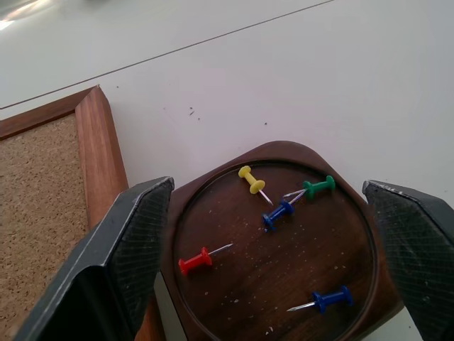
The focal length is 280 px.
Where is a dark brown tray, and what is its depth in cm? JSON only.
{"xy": [322, 249], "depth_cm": 12.5}
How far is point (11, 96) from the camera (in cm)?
23.1
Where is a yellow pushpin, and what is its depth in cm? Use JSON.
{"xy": [257, 185], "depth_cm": 14.4}
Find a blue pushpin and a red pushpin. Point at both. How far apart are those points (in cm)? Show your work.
Blue pushpin: at (322, 301), depth ≈ 11.1 cm
Red pushpin: at (202, 258), depth ≈ 12.5 cm
Offset in the image plane ≈ 5.0 cm
Depth offset = 12.5 - 11.1 = 1.4 cm
Distance = sqrt(offset in the image plane^2 + depth offset^2) = sqrt(5.0^2 + 1.4^2) = 5.2 cm
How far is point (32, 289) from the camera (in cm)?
12.2
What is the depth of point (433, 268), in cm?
6.6
